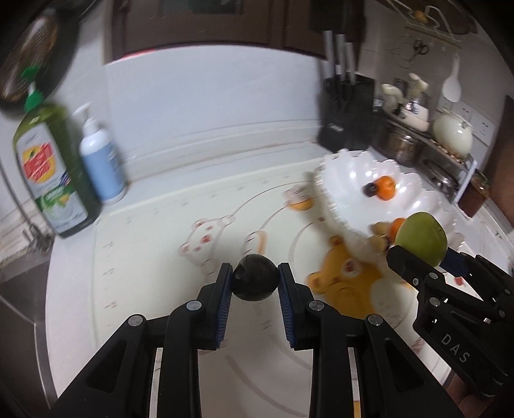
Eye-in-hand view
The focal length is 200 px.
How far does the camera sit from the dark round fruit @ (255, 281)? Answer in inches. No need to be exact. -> approx. 4 in
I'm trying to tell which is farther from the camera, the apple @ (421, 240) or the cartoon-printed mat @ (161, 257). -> the cartoon-printed mat
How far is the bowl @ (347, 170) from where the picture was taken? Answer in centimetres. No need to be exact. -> approx. 34 cm
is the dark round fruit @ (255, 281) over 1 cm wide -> yes
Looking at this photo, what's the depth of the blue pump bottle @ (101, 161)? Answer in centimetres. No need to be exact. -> approx. 24 cm
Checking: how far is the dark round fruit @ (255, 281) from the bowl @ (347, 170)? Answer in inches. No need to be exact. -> approx. 12 in
